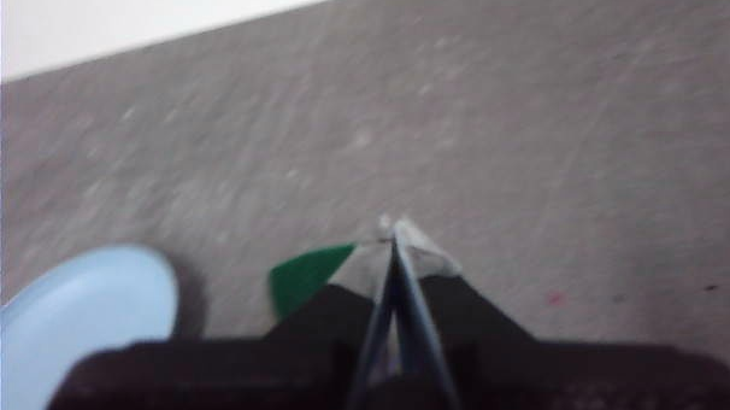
Ignoring left-right and up-down, how far ahead of the fingers along the approach axis is the plate @ (111, 297)? No need to be exact.
26 centimeters
Lateral offset direction of the plate @ (111, 297) relative to the TCP: left or right?
Left
To aim at the plate @ (111, 297), must I shift up or down in what my camera sees?
Down
